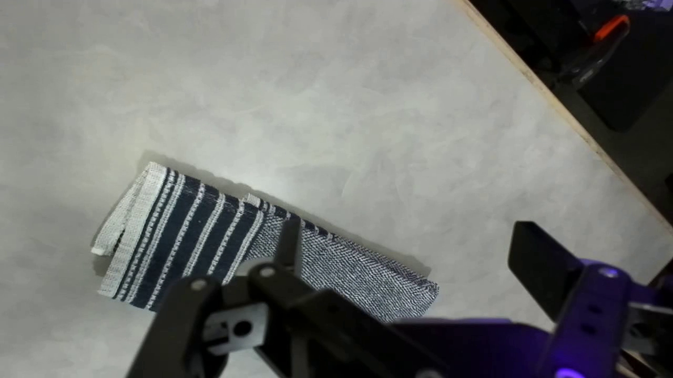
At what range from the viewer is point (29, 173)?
1.006 feet

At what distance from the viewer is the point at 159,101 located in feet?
1.033

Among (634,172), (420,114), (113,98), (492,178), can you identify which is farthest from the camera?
(634,172)

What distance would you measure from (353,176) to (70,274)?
0.283 meters

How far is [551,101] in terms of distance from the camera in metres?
0.452

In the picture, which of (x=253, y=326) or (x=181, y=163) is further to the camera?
(x=181, y=163)

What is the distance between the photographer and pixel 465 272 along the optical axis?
0.550 m

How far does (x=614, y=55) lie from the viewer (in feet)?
1.562

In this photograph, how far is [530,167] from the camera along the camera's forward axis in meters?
0.497

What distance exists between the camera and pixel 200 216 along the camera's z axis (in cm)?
34.8

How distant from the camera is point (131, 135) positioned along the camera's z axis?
0.319 m

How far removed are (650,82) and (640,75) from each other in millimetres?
26

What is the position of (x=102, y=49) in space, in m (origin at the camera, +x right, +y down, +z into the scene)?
(-0.174, -0.106, 0.286)

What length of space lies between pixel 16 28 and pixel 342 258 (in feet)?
1.080

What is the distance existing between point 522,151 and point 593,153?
4.96 inches

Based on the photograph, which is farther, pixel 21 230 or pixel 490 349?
pixel 21 230

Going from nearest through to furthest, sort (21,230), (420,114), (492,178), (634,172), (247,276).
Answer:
1. (247,276)
2. (21,230)
3. (420,114)
4. (492,178)
5. (634,172)

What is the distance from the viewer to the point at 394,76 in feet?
1.231

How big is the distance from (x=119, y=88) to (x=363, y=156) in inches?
8.91

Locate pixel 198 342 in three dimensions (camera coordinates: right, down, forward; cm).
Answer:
(-3.2, 3.5, 8.8)

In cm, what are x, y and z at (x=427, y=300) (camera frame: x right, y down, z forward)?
(11.2, 13.5, 47.6)

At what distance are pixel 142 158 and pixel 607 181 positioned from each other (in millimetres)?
606

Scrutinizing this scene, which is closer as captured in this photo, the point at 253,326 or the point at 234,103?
the point at 253,326
